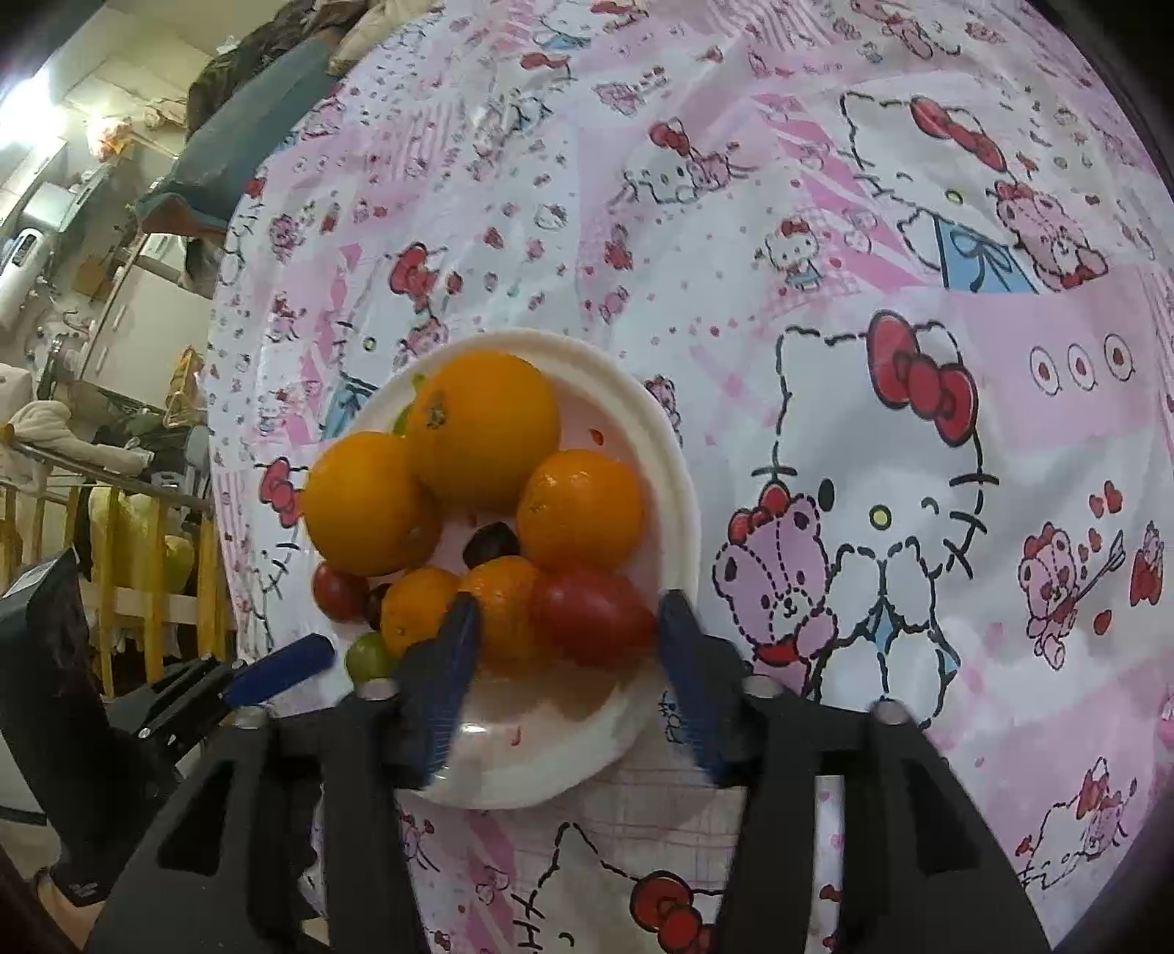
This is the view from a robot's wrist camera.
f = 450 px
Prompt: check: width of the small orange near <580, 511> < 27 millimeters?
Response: no

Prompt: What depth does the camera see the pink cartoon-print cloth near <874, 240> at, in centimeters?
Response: roughly 12.1 centimeters

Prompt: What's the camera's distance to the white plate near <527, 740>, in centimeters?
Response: roughly 14.9 centimeters

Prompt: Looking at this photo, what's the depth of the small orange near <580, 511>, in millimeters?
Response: roughly 138 millimeters

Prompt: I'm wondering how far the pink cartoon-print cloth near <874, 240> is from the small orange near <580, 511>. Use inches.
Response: roughly 5.9 inches

